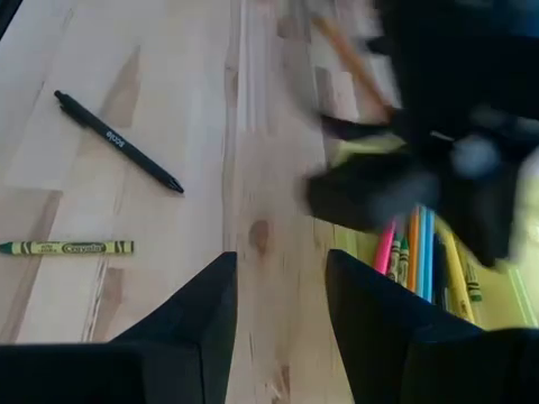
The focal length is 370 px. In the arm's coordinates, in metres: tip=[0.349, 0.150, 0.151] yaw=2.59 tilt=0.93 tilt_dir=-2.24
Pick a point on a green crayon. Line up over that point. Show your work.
Green crayon: at (65, 247)
Where the gripper would land: (224, 358)
Offset right in the image ≈ -0.116 m
Offset up in the image ≈ 0.067 m
Image right, in the arm's axes = (cos(yaw), sin(yaw)) = (cos(2.59), sin(2.59)) = (-0.852, 0.524)
Image up, in the arm's axes = (-sin(yaw), cos(yaw)) = (-0.524, -0.852)
Move = offset right * image right + offset up * image up = -0.116 * (-0.852, 0.524) + 0.067 * (-0.524, -0.852) = (0.064, -0.118) m
New position = tip + move = (0.349, 0.150) + (0.064, -0.118) = (0.413, 0.032) m
Distance to move = sqrt(0.064^2 + (-0.118)^2) = 0.134 m
Lined up to begin with (within 0.02 m)? 0.134 >= 0.02, so no
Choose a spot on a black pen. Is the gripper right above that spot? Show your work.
Black pen: at (118, 143)
Where the gripper would land: (224, 358)
Offset right in the image ≈ -0.097 m
Offset up in the image ≈ 0.162 m
Image right, in the arm's axes = (cos(yaw), sin(yaw)) = (cos(2.59), sin(2.59)) = (-0.852, 0.524)
Image up, in the arm's axes = (-sin(yaw), cos(yaw)) = (-0.524, -0.852)
Move = offset right * image right + offset up * image up = -0.097 * (-0.852, 0.524) + 0.162 * (-0.524, -0.852) = (-0.002, -0.189) m
New position = tip + move = (0.349, 0.150) + (-0.002, -0.189) = (0.347, -0.039) m
Distance to move = sqrt((-0.002)^2 + (-0.189)^2) = 0.189 m
Lined up (within 0.02 m)? 0.189 >= 0.02, so no
